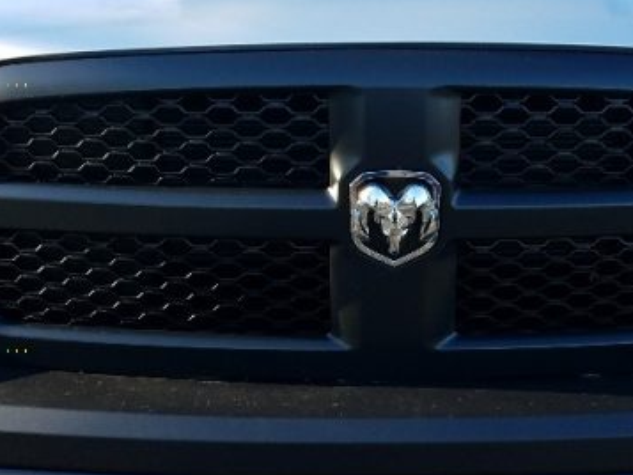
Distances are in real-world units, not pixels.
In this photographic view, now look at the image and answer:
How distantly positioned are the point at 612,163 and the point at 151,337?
0.74m

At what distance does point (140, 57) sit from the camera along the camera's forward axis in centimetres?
162

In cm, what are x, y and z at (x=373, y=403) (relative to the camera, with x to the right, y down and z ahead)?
(8, 24, 160)

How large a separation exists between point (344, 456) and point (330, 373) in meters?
0.15

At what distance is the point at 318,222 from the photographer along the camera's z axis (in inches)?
63.0

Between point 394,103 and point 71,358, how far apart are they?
62cm

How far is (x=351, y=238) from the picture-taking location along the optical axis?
1.60m

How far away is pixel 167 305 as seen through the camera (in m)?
1.69

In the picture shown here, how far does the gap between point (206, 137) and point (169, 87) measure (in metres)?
0.09

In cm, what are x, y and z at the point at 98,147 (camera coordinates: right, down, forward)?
(-32, -13, 165)

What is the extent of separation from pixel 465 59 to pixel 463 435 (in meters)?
0.54

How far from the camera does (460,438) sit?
1.54 m

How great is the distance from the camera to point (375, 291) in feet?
5.29

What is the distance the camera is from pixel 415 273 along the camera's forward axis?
5.28 feet

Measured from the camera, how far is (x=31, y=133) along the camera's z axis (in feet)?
5.46

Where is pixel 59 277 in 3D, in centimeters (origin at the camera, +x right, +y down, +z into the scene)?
(-39, 6, 169)

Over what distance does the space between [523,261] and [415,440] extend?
1.06 feet

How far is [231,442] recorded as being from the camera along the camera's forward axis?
1549 millimetres
